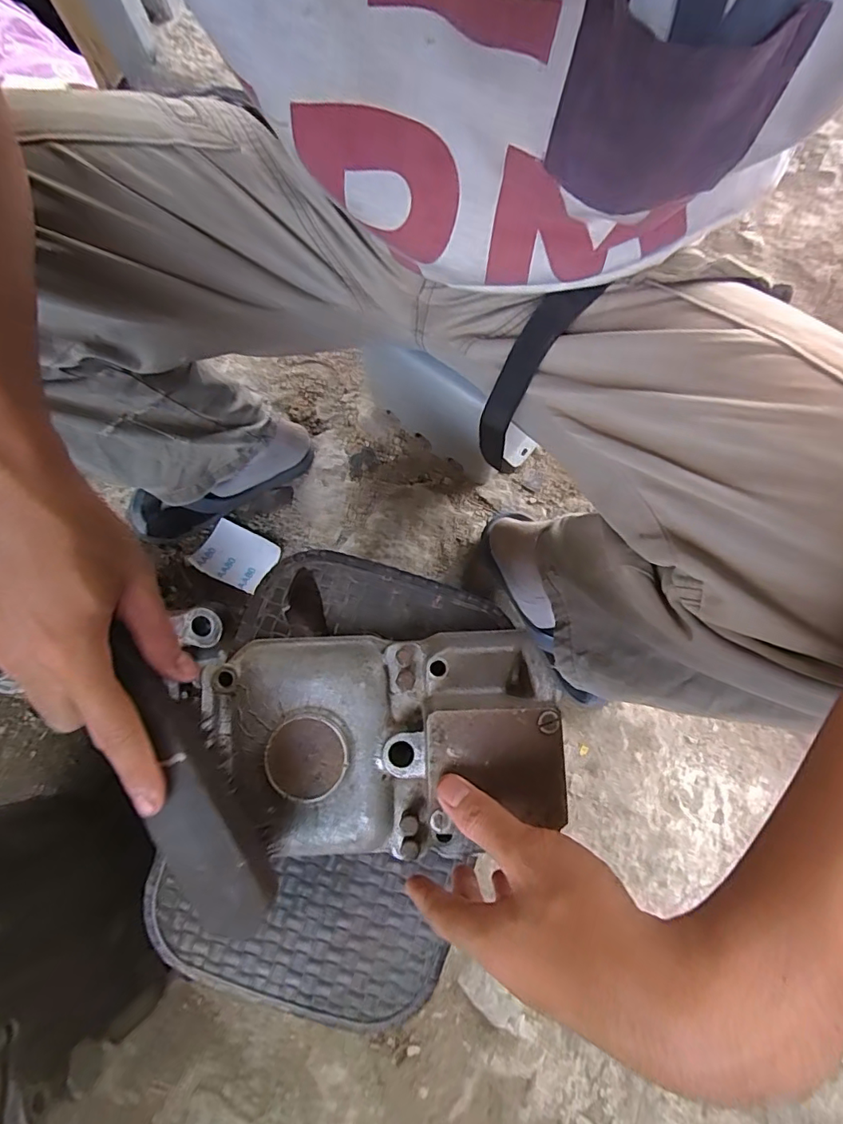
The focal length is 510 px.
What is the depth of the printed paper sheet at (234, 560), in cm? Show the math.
Edges: (205, 540), (268, 573)
True span ≈ 9.6 cm
Span in the image = √((268 - 205)² + (573 - 540)²) = 71 px
Depth = focal length × true span / span in the image = 510 × 9.6 / 71 = 69.0 cm
